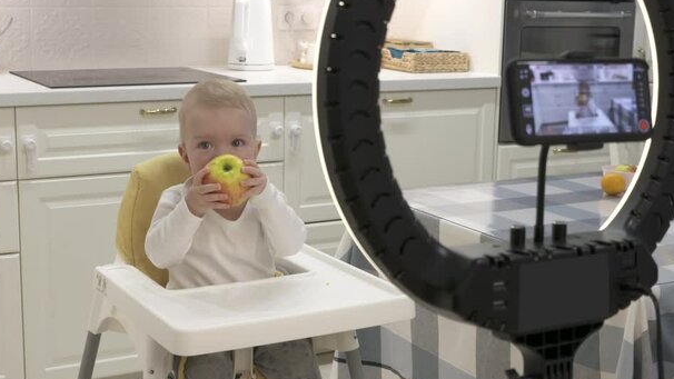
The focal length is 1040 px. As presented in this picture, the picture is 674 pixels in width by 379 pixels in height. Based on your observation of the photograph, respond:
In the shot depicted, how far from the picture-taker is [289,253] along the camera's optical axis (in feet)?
5.77

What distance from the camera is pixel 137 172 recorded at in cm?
185

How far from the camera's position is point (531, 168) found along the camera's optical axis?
12.1 feet

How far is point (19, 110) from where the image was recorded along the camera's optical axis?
110 inches

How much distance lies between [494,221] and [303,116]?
1449 mm

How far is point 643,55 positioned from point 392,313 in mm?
2701

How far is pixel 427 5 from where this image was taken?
13.1ft

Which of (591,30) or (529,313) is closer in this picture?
(529,313)

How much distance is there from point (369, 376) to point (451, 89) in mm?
1640

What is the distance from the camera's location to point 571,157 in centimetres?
372

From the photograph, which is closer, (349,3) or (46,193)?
(349,3)

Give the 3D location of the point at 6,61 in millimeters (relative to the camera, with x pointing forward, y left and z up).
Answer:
(3403, 1083, 419)

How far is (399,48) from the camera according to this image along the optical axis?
372cm

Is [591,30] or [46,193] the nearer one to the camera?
[46,193]

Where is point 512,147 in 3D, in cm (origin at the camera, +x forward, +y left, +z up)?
(364, -61, 15)

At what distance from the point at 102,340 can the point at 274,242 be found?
1.44 m

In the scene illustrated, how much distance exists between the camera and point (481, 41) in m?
3.68

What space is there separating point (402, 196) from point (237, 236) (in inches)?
44.2

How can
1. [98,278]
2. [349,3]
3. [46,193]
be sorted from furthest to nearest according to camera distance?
[46,193] > [98,278] > [349,3]

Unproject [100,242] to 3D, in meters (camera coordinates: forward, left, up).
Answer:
(2.99, 0.68, -0.15)

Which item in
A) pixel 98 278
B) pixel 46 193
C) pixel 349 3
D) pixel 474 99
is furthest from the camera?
pixel 474 99

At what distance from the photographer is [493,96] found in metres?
3.54

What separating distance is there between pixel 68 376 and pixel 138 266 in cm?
130
